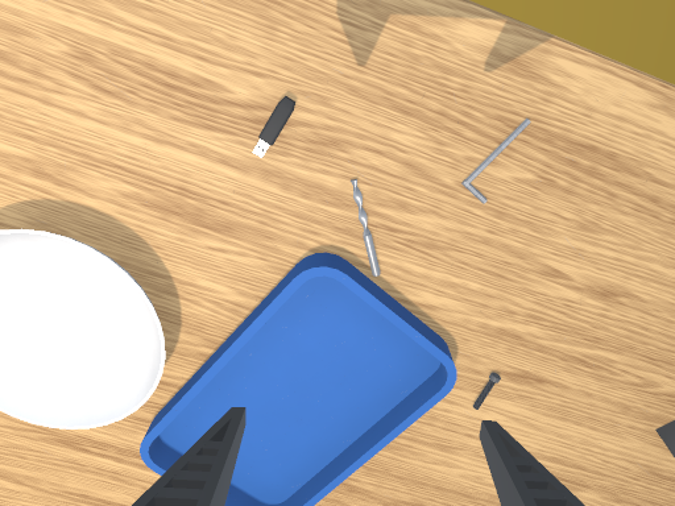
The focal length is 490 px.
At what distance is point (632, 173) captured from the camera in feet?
1.197

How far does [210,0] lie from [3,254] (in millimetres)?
250

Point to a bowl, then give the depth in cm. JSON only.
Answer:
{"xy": [73, 334], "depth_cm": 41.8}

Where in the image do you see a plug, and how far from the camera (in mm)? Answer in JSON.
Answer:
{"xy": [274, 125], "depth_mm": 342}

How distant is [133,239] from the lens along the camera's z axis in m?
0.388

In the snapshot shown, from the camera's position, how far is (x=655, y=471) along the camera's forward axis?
480mm

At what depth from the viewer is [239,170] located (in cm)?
36.6

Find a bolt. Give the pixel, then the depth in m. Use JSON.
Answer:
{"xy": [487, 389], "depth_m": 0.435}

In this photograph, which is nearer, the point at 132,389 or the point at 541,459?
the point at 132,389

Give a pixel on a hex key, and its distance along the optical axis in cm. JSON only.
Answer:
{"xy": [489, 160], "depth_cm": 35.8}

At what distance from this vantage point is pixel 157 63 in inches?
13.28

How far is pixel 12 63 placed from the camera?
0.338m

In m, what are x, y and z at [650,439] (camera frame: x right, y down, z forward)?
(0.300, 0.179, 0.465)

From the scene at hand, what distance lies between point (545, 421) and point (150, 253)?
1.266ft

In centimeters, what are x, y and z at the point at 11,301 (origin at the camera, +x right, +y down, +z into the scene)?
(-27.3, 4.0, 40.6)

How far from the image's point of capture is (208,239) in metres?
0.388

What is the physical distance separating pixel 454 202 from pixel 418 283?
0.074 metres

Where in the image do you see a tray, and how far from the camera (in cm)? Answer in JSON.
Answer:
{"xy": [309, 385], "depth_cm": 43.9}

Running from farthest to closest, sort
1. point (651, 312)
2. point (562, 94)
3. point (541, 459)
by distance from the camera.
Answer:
point (541, 459)
point (651, 312)
point (562, 94)

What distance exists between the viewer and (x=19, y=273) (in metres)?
0.394

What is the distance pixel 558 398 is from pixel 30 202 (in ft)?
1.572

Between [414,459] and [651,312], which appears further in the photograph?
[414,459]
